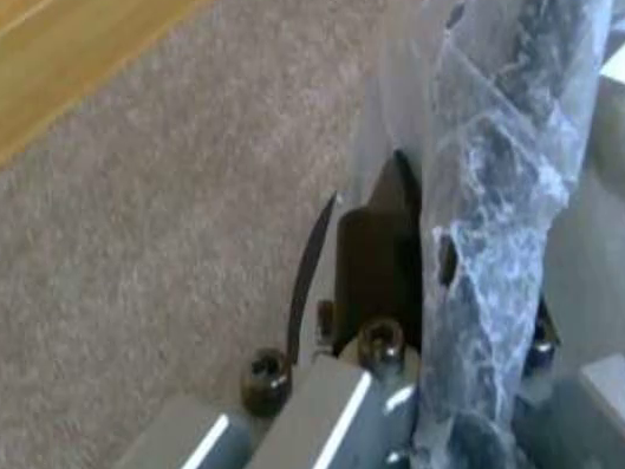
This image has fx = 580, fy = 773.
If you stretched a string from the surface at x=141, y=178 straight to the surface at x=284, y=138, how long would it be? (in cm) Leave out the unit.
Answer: 10.8
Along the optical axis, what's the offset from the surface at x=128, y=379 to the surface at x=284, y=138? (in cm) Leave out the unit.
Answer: 6.4
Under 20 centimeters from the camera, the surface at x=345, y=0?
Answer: no
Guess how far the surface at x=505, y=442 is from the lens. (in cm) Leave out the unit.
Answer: 9.6
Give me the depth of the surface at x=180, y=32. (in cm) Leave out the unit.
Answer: 47.2
